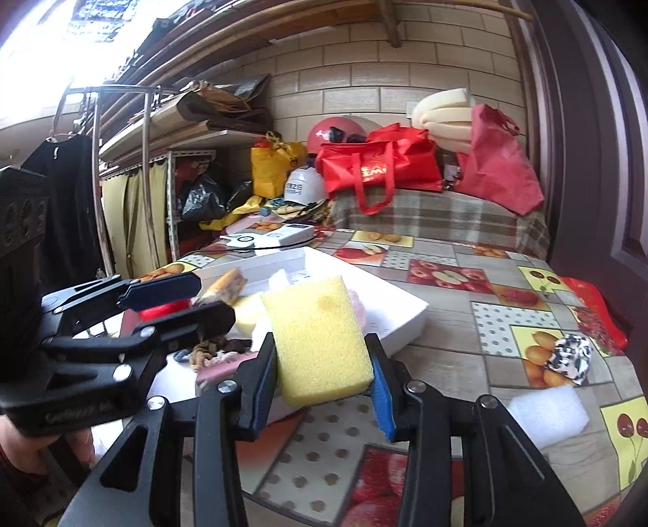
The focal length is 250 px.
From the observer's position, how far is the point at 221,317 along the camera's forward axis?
12.0cm

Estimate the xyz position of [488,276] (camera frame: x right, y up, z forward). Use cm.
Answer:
(32.6, -0.3, 40.9)

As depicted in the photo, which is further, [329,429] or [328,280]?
[329,429]

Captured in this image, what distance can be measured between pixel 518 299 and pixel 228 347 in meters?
0.432

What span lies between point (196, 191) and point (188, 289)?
1.046 meters

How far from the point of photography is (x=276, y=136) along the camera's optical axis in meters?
1.098

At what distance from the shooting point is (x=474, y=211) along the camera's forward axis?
620 millimetres

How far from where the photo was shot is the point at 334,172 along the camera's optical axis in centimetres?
76.6

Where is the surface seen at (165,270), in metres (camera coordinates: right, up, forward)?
(-0.305, 0.008, 0.425)

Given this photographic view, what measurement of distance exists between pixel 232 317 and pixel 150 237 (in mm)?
964

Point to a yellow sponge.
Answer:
[316, 324]

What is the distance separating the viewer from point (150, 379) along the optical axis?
73mm

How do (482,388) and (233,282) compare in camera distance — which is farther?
(233,282)

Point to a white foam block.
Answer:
[547, 413]

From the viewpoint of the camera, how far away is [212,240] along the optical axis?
4.162ft

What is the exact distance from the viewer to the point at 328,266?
38.3cm

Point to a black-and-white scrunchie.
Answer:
[569,358]

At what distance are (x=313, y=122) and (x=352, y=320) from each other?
3.949 ft

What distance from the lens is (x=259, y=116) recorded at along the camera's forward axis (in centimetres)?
102.8

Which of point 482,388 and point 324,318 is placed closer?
point 324,318
